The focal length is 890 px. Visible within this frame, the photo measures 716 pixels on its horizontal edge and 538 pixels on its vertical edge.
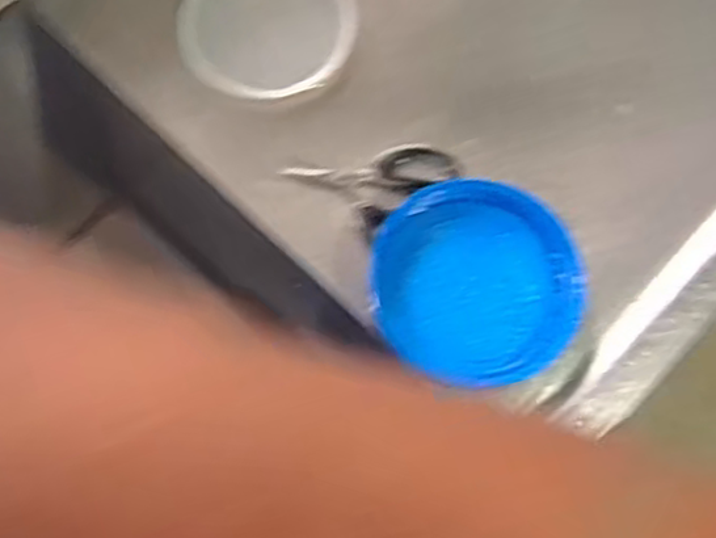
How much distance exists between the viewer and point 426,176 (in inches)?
22.03

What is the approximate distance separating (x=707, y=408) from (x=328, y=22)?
3.428ft

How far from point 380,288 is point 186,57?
7.91 inches

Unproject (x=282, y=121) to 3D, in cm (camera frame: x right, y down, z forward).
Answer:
(-5.0, -9.8, 58.8)

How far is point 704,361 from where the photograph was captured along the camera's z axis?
1.390m

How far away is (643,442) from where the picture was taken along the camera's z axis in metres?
1.396

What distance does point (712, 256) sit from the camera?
1.775 ft

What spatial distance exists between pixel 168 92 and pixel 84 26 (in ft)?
0.271

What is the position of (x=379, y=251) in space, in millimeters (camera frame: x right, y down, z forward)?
(12, -10, 526)

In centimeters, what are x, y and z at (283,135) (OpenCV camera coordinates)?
(-4.9, -8.8, 58.6)

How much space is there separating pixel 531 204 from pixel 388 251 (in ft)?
0.292

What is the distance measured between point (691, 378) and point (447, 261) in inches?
38.77

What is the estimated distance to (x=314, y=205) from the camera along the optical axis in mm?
547

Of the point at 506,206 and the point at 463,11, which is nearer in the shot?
the point at 506,206

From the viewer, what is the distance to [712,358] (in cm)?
139.0

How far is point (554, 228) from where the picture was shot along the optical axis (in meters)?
0.531

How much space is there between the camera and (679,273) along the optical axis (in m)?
0.538

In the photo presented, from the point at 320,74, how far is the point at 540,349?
0.740 ft

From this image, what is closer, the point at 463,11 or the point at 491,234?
the point at 491,234

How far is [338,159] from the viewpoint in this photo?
0.582 m
